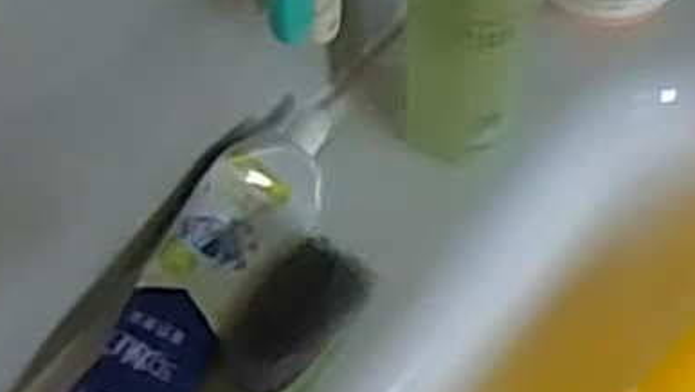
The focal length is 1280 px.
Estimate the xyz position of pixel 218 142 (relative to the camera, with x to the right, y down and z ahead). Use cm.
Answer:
(-5.0, -2.1, 50.7)

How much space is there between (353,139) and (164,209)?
0.098 metres

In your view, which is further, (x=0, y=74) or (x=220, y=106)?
(x=220, y=106)

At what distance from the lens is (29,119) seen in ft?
1.355

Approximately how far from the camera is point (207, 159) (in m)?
0.506

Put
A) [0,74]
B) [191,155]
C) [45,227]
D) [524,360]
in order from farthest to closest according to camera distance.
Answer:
[524,360] → [191,155] → [45,227] → [0,74]

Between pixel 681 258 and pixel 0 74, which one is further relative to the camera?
pixel 681 258

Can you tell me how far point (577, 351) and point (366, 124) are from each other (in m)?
0.138

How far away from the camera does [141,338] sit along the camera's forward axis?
47.2 cm

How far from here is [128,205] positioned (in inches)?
19.05

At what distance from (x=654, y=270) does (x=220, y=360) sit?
0.213 meters

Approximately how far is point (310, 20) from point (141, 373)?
139 mm

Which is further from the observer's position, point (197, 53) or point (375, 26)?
point (375, 26)

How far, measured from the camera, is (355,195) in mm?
557

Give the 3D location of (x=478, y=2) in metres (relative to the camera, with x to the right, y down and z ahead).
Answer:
(0.048, -0.071, 0.463)

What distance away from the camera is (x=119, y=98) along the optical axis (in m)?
0.448

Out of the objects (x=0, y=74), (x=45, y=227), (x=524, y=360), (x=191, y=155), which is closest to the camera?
(x=0, y=74)

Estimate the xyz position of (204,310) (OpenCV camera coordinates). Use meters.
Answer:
(-0.052, 0.042, 0.480)

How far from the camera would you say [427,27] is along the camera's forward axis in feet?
1.553

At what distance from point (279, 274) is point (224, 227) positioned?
1.25 inches

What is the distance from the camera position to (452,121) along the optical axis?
19.93 inches

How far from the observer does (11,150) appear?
0.413 meters

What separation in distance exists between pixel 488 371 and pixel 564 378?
3.6 centimetres
